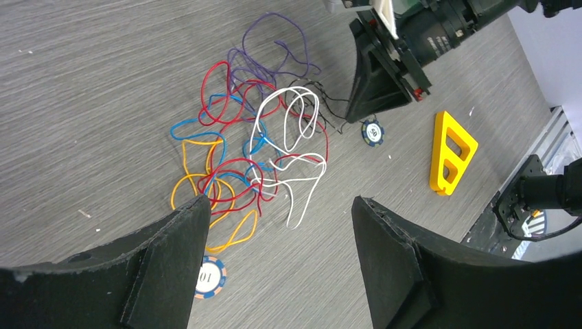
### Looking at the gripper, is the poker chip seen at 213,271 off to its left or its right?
Left

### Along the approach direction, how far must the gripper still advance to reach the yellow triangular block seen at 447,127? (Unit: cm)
27.3 cm

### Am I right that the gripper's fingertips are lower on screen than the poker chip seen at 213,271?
No

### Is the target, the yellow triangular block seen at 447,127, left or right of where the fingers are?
Right

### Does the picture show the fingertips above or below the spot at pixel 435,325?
Above

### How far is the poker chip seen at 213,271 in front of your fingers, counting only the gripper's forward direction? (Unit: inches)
1.0 in

